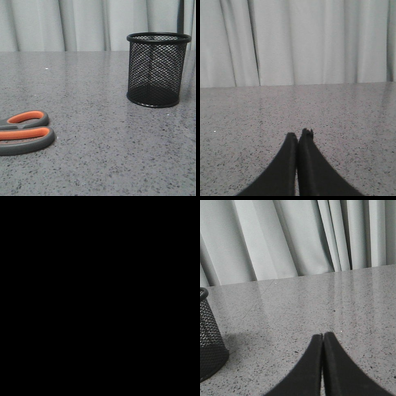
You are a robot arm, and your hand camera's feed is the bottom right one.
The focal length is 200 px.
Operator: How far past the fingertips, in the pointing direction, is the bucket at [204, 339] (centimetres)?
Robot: Something like 11.2 cm.
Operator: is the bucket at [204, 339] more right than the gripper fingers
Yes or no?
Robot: no
